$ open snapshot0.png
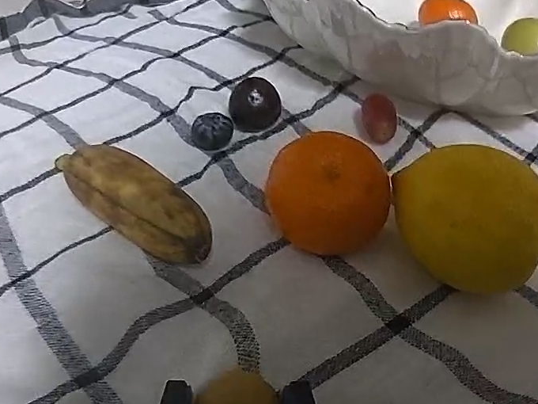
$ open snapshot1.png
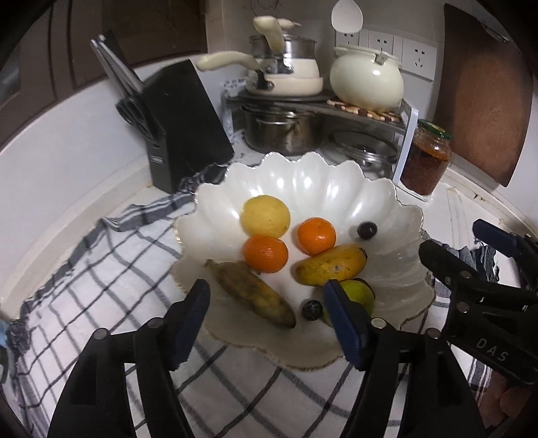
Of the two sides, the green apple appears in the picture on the right.
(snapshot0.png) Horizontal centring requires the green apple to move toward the left.
